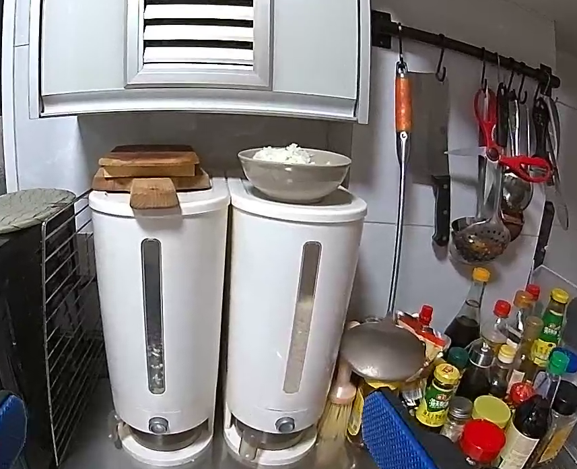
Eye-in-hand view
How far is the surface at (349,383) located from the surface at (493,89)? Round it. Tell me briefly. About 0.54 m apart.
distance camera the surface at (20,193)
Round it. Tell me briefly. 0.57 m, roughly.
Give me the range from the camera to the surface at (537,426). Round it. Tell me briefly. Close to 0.47 m.
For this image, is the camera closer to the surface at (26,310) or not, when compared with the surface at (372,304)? yes
